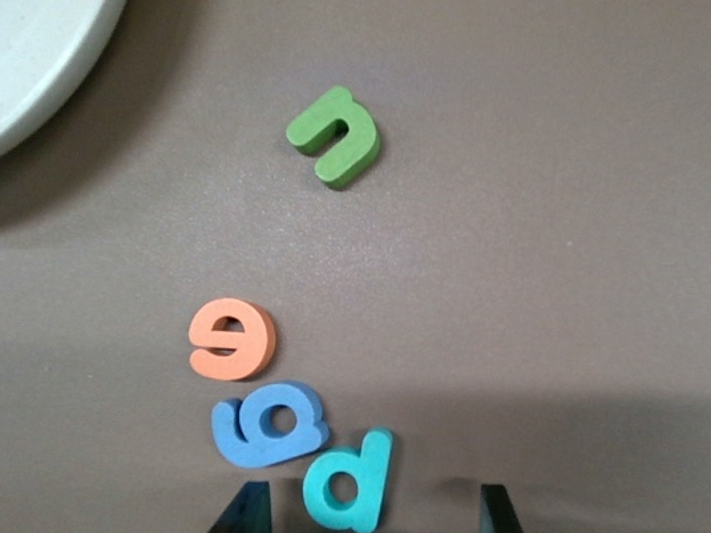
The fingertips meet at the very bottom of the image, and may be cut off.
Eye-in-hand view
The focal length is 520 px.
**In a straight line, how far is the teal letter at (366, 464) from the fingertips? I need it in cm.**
It's 1.9 cm.

